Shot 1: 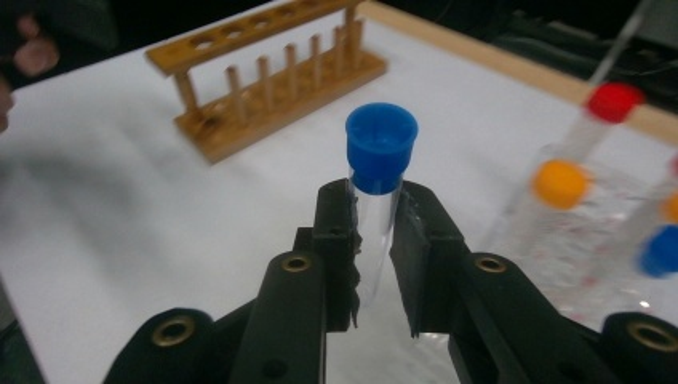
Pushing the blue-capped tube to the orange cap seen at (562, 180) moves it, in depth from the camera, farther
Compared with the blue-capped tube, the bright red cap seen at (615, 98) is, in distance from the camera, farther.
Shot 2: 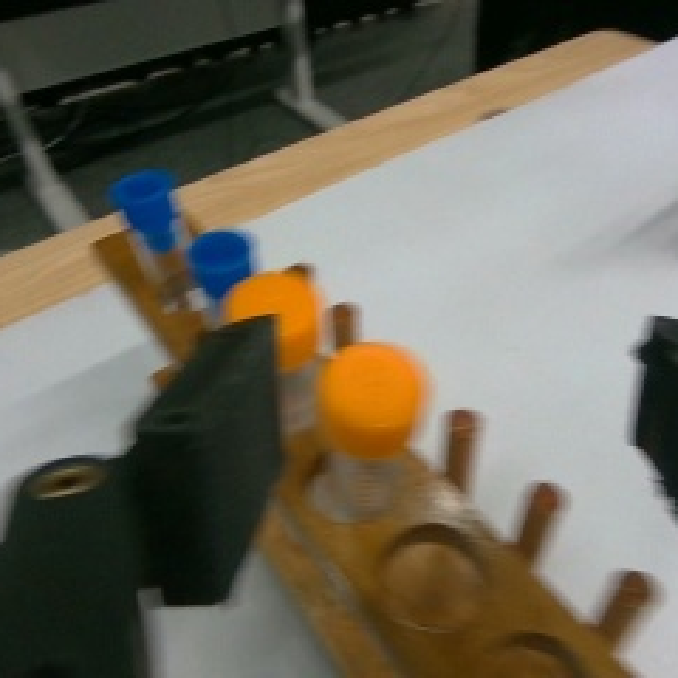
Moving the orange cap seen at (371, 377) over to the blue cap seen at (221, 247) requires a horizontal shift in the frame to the left.
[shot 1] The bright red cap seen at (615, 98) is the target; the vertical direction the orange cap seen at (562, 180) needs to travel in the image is up.
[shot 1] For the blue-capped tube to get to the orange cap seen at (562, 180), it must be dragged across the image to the right.
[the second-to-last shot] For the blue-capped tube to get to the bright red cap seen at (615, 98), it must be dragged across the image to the right.
